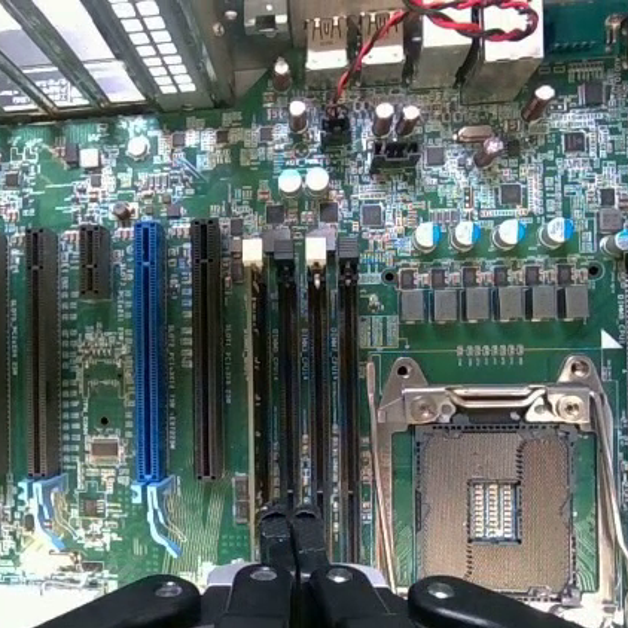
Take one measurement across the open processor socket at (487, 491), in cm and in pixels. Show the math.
True span ≈ 7.4 cm
Edges: (380, 493), (615, 489)
Apparent span = √((615 − 380)² + (493 − 489)²) = 235 px
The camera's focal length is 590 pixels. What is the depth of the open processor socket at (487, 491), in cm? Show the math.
Distance = focal length × true span ÷ apparent span = 590 × 7.4 ÷ 235 = 18.6 cm
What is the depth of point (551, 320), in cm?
19.3
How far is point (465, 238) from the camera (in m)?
0.19
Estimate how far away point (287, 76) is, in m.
0.20
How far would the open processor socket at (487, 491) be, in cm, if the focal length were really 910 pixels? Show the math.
Distance = focal length × true span ÷ apparent span = 910 × 7.4 ÷ 235 = 28.7 cm
